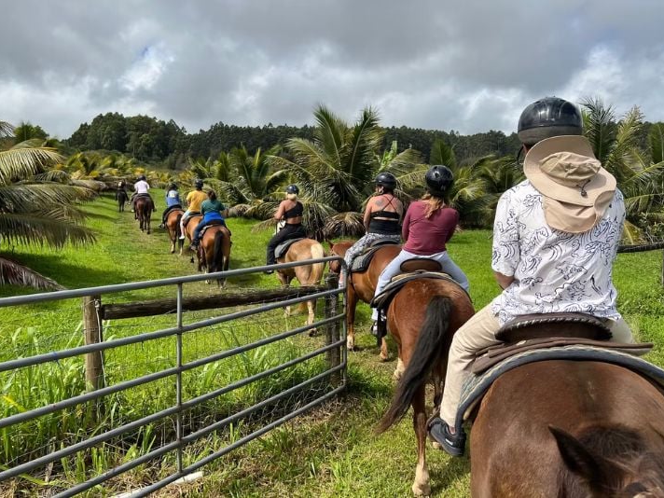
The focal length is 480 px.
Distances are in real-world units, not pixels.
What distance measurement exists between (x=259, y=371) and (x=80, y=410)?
5.10ft

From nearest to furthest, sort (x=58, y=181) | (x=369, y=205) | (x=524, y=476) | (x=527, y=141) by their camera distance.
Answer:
1. (x=524, y=476)
2. (x=527, y=141)
3. (x=369, y=205)
4. (x=58, y=181)

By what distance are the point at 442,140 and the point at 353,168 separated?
815cm

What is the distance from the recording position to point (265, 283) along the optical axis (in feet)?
36.1

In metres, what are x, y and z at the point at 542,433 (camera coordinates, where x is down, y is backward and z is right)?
(0.65, -1.68, 0.74)

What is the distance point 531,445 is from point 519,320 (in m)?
0.73

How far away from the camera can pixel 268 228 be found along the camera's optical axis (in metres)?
21.1

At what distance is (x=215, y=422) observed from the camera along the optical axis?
389 centimetres

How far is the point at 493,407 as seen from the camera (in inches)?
77.9

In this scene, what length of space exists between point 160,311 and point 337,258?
69.2 inches

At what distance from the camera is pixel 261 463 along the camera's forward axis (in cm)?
386

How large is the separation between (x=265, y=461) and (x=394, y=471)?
3.43ft

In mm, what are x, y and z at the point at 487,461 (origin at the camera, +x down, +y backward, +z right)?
(835, -1870, 612)

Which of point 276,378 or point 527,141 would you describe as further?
point 276,378

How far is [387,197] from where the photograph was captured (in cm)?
656

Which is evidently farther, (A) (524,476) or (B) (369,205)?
(B) (369,205)

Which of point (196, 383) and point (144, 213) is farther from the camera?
point (144, 213)

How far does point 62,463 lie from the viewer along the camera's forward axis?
3.35m

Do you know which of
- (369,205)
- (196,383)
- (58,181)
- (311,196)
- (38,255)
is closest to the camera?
(196,383)

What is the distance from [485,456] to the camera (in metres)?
1.90

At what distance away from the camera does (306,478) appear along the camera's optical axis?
12.2 ft

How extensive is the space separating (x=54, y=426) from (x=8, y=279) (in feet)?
25.6

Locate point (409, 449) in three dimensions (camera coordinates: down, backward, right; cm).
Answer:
(175, -416, 68)
